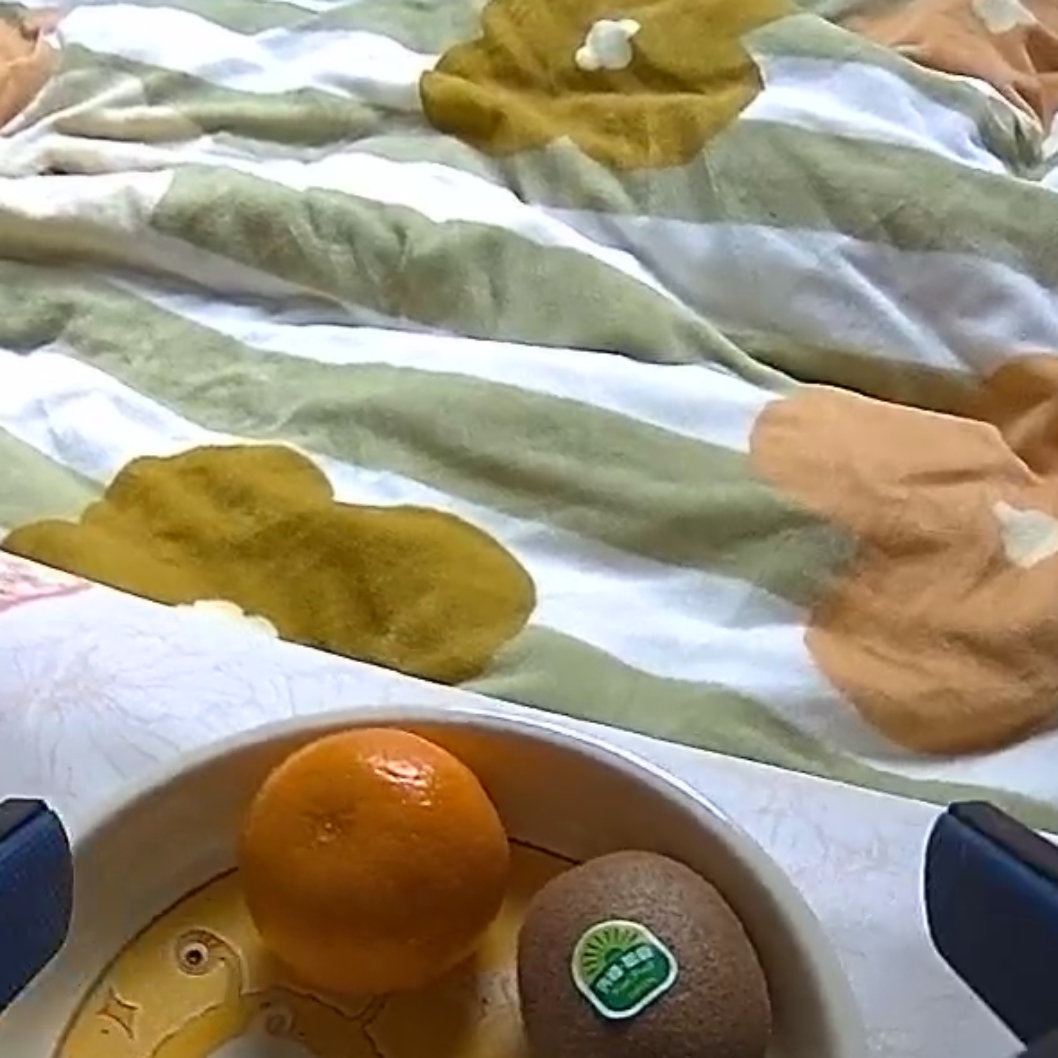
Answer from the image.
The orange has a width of six centimetres.
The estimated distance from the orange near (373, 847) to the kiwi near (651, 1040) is seven centimetres.
